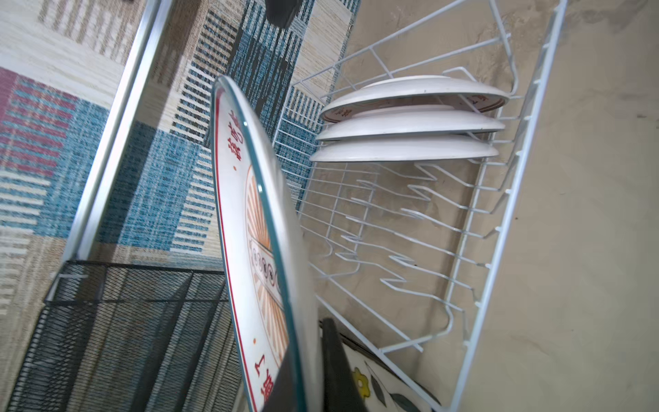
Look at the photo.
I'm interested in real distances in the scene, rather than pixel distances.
what is distance between point (346, 388) and point (82, 112)
Answer:
536 millimetres
What depth would a depth sensor at the camera report for point (302, 94)?
Answer:
592 millimetres
Find the distance between point (346, 388) and the camera.
Answer:
63 millimetres
What's the distance from my viewpoint to point (82, 112)?
Answer:
379 millimetres
Which sits in front relative to the camera, point (157, 337) or point (236, 389)?
Answer:
Point (157, 337)
